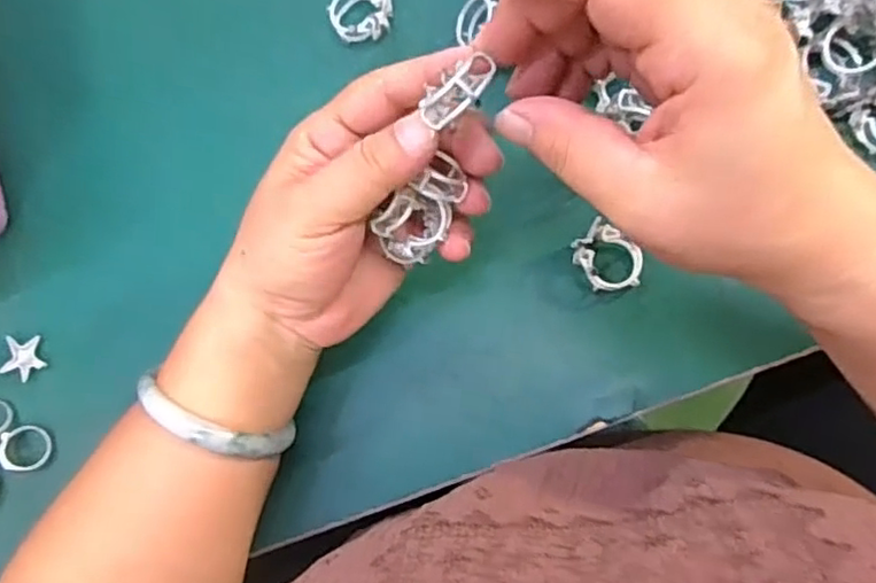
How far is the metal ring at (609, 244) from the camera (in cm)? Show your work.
Endpoints: (579, 238), (636, 287)
Real span ≈ 3.3 cm
Span in pixels = √((636 - 579)² + (287 - 238)²) = 75 px
Focal length ≈ 710 px
Distance = focal length · real span / span in pixels = 710 · 3.3 / 75 = 31.2 cm
